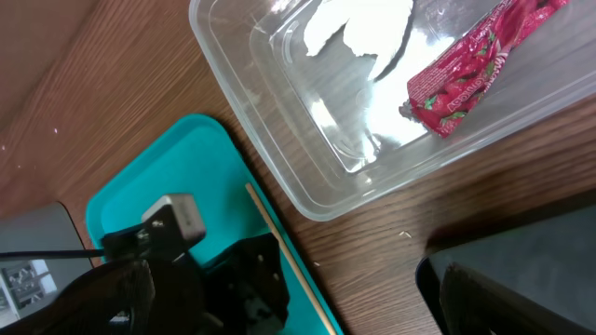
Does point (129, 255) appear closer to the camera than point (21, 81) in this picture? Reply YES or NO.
YES
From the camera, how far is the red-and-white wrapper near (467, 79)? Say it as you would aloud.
Twenty-one centimetres
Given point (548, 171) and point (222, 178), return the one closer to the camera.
Point (548, 171)
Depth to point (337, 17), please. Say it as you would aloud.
Twenty-six centimetres
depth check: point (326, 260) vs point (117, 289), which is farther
Point (326, 260)
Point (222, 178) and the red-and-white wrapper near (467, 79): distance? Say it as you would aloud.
Twenty-six centimetres
